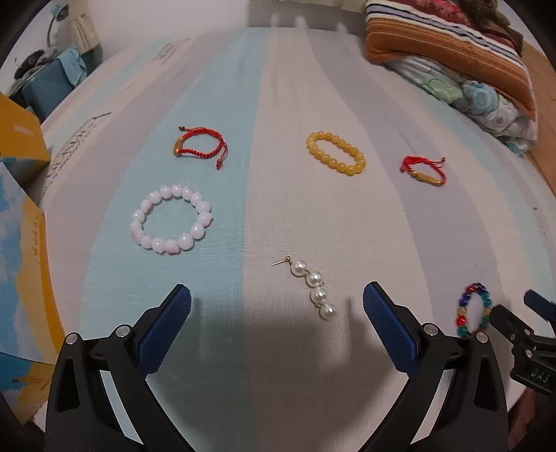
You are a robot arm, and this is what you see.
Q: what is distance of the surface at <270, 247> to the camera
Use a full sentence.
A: The distance between the lens and the surface at <270, 247> is 6.3 inches.
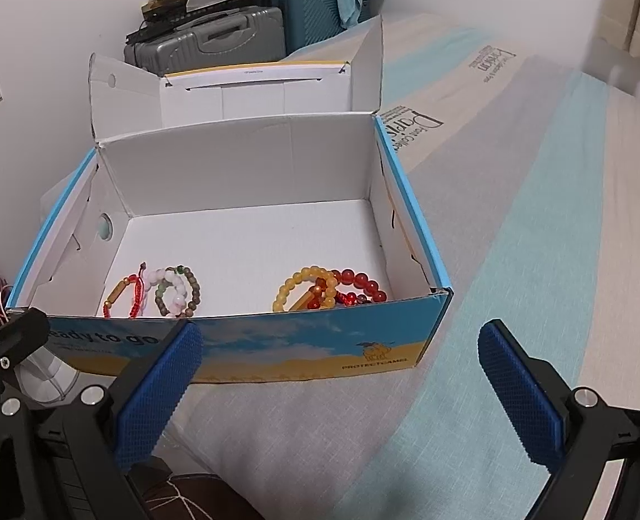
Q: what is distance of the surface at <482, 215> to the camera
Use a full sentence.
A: The distance between the lens and the surface at <482, 215> is 15.9 inches.
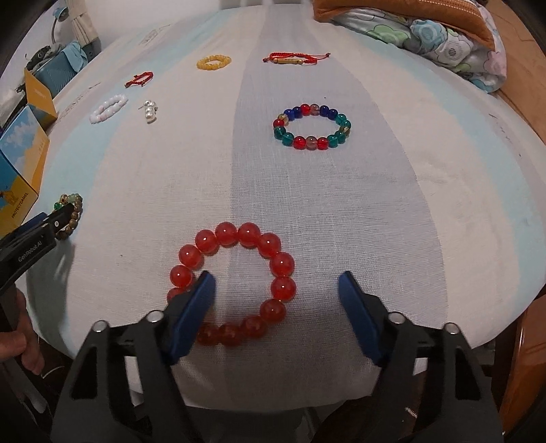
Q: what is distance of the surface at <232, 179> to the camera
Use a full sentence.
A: The distance between the lens and the surface at <232, 179> is 5.7 inches.
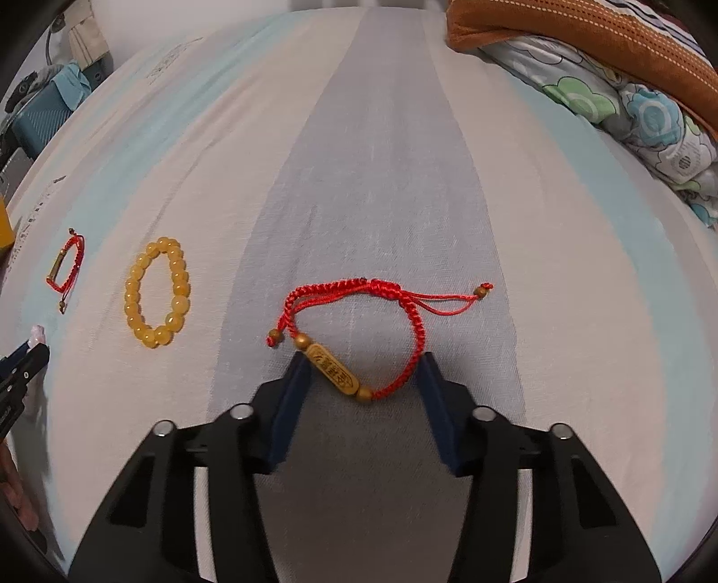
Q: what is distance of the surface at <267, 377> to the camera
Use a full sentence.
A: The distance between the lens and the surface at <267, 377> is 4.5 inches.
